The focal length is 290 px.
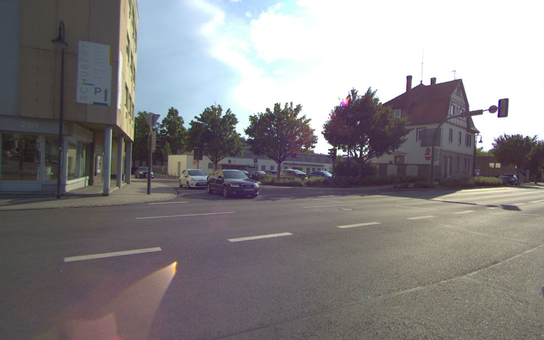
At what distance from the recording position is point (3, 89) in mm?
11434

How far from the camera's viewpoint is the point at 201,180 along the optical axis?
2100cm

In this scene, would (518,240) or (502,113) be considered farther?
(502,113)

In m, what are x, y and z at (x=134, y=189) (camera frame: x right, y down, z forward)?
(-7.66, 1.06, 16.25)

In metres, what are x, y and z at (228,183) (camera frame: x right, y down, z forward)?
(-2.20, 0.66, 14.79)

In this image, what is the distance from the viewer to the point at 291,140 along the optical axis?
26778 millimetres

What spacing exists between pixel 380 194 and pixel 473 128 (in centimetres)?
3004

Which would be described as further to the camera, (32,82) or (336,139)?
(336,139)

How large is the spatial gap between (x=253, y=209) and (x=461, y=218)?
6601 mm

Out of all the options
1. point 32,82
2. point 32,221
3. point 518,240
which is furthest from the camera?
point 32,82

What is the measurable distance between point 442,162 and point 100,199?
113 feet

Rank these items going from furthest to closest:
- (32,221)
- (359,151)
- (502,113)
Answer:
(359,151) > (502,113) > (32,221)

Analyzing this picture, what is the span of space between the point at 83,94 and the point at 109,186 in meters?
5.13

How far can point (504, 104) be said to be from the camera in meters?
22.1

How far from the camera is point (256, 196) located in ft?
48.8

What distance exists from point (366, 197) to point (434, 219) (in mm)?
7008

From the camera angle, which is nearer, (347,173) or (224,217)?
(224,217)

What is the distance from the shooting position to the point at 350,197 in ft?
50.5

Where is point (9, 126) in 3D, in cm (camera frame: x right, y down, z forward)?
(-1047, -168, 1166)

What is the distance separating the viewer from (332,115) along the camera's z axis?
28407mm

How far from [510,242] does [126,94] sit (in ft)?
62.7

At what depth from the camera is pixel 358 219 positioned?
334 inches

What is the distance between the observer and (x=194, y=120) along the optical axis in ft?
121
